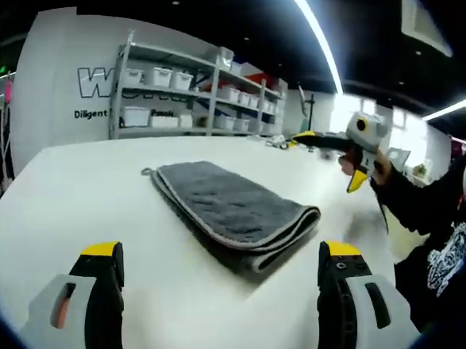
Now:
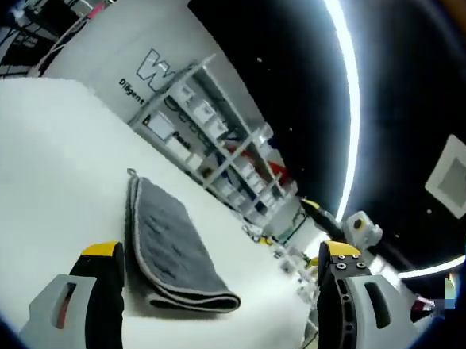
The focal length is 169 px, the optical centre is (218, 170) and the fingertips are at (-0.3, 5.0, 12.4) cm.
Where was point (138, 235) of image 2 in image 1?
[199, 218]
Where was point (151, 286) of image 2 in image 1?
[249, 254]
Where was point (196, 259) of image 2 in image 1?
[259, 199]
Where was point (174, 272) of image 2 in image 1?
[254, 225]
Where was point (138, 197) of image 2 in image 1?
[170, 186]
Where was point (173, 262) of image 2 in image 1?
[246, 218]
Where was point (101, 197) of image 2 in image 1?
[139, 212]
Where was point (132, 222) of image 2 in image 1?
[184, 211]
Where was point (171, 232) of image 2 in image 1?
[221, 193]
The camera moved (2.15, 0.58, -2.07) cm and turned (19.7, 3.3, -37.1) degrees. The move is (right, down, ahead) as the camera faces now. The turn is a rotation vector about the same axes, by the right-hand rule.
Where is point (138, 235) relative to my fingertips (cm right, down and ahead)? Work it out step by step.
Same point in image 1: (199, 218)
Lens distortion: too large to triangulate
Depth by eye ≈ 20.6 cm
Right of the camera ≈ -11.3 cm
Down from the camera ≈ 9.1 cm
From the fingertips = (right, down, depth) - fingertips = (-11.3, 9.1, 20.6) - (-0.3, 5.0, 12.4) = (-11.0, 4.1, 8.2) cm
Between the fingers? no
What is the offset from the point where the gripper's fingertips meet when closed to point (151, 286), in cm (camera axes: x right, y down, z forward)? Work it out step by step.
Same point in image 1: (249, 254)
Lens distortion: too large to triangulate
Depth by eye ≈ 14.6 cm
Right of the camera ≈ -7.6 cm
Down from the camera ≈ 13.1 cm
From the fingertips = (right, down, depth) - fingertips = (-7.6, 13.1, 14.6) - (-0.3, 5.0, 12.4) = (-7.3, 8.1, 2.2) cm
Between the fingers? no
